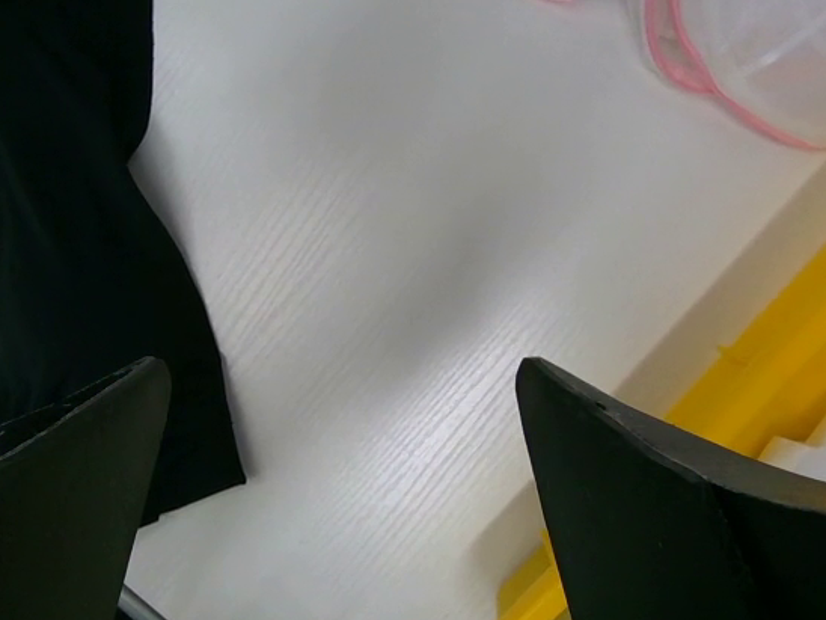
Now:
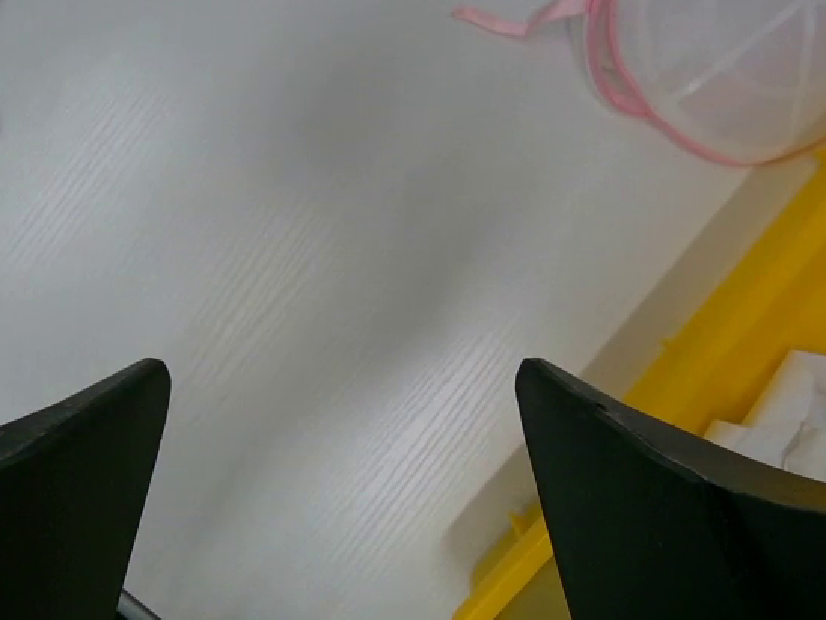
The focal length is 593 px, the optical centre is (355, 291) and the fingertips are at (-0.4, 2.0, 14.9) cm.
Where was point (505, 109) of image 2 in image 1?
[548, 84]
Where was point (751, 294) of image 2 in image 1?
out of view
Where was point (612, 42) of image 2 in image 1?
[674, 7]
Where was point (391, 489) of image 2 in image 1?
[413, 498]
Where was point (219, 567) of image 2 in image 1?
[231, 571]
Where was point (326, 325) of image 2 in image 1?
[346, 320]
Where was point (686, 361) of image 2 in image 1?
[749, 375]
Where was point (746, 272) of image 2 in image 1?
[821, 273]
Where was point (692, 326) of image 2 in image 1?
[753, 332]
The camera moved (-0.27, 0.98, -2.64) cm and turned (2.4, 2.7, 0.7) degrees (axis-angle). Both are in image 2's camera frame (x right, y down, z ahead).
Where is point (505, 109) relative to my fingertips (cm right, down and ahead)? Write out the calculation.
Same point in image 1: (548, 84)
Lens distortion: small
Corrected for the turn = (548, 84) rotated by (-2.4, -2.7, -0.7) degrees = (513, 112)
Parallax in x = 513 - 505 = 8 px, too small to triangulate
Estimated depth ≈ 32.4 cm
Right of the camera = (x - centre x) × depth / focal length = (505 - 355) × 32.4 / 593 = 8.2 cm
Down from the camera = (y - centre y) × depth / focal length = (109 - 291) × 32.4 / 593 = -9.9 cm
Offset = (right, down, depth) - fingertips = (8.2, -9.9, 32.4) - (-0.4, 2.0, 14.9) = (8.6, -11.9, 17.5) cm
Between the fingers? no
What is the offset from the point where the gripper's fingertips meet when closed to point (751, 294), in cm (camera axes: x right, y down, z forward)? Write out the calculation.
Same point in image 1: out of view, so can't triangulate
Estimated depth ≈ 26.2 cm
Right of the camera ≈ 17.7 cm
Down from the camera ≈ 0.1 cm
Offset = (right, down, depth) - fingertips = (17.7, 0.1, 26.2) - (-0.4, 2.0, 14.9) = (18.1, -1.9, 11.3) cm
Between the fingers? no
